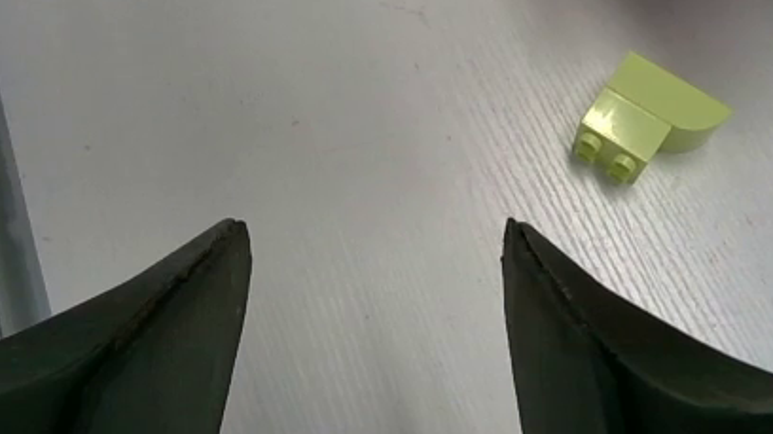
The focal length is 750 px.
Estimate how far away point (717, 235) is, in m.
0.310
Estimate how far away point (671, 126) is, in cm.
29.5
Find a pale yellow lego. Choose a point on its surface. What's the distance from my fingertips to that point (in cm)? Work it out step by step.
Where the fingertips would meet: at (374, 239), depth ≈ 14.9 cm
Pale yellow lego: at (647, 112), depth ≈ 29.7 cm
Forward = object depth - fingertip depth = 29.7 - 14.9 = 14.8 cm
Right of the fingertips ≈ 10.3 cm
Down from the fingertips ≈ -3.4 cm
Total distance = √(forward² + right² + down²) = √(14.8² + 10.3² + (-3.4)²) = 18.3 cm
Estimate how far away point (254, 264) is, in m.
0.330
